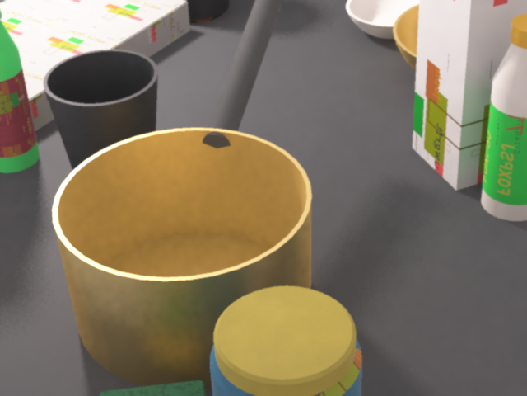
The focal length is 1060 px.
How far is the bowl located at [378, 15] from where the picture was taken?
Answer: 110.1cm
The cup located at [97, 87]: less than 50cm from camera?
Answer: no
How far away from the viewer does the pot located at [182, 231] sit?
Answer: 81.5cm
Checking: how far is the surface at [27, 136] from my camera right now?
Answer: 89.5cm
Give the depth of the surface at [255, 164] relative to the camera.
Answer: 76.5cm
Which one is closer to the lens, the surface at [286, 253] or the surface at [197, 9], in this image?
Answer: the surface at [286, 253]
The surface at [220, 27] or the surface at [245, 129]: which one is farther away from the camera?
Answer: the surface at [220, 27]
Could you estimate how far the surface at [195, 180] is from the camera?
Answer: 79.0cm
